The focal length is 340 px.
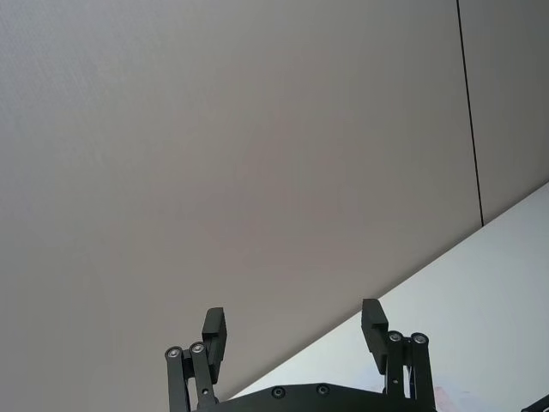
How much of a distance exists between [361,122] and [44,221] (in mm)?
342

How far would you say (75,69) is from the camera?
0.266 meters

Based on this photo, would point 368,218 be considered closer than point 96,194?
No

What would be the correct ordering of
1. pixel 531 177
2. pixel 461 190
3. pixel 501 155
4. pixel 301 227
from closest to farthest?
1. pixel 301 227
2. pixel 461 190
3. pixel 501 155
4. pixel 531 177

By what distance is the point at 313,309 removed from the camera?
41.2 centimetres

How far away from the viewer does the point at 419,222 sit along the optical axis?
1.591ft

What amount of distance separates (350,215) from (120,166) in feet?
0.874

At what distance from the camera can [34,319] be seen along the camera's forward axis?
0.275 meters

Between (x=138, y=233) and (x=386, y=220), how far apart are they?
31.0 centimetres

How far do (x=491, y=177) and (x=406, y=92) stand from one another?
24.4 cm

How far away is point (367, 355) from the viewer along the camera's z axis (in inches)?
14.40

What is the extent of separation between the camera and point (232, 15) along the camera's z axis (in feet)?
1.046

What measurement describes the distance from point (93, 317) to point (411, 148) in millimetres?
418

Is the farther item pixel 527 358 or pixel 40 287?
pixel 527 358

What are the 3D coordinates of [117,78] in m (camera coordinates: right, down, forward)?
(-0.133, -0.102, 0.280)

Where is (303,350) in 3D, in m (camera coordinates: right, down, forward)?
(0.032, 0.177, 0.399)

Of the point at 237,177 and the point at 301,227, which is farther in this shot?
the point at 301,227

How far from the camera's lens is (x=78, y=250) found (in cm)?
28.4

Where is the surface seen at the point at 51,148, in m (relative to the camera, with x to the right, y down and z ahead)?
(-0.178, -0.042, 0.265)

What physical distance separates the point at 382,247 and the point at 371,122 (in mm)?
166

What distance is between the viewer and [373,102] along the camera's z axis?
415mm

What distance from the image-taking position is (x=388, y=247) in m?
0.462

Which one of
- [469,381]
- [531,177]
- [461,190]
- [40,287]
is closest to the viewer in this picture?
[40,287]
